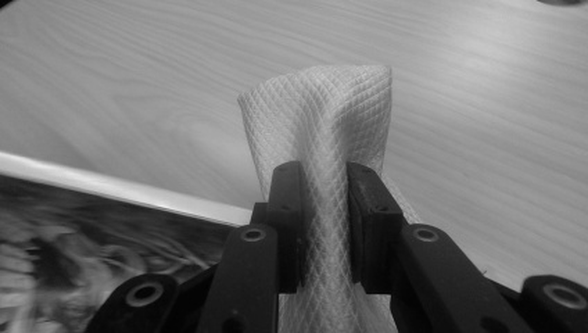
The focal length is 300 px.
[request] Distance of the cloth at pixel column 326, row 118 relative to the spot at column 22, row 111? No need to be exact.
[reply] Approx. 317 millimetres.
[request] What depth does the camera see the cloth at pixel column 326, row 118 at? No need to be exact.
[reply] Approx. 98 millimetres.
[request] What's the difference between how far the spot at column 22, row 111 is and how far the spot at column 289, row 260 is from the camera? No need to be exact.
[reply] Approx. 199 millimetres.
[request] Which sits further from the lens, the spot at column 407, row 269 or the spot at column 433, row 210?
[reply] The spot at column 433, row 210.
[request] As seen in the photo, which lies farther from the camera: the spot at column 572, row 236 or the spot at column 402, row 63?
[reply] The spot at column 402, row 63.
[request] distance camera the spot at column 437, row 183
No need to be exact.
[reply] Approx. 180 millimetres.
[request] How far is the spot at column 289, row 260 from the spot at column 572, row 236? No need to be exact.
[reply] Approx. 166 millimetres.
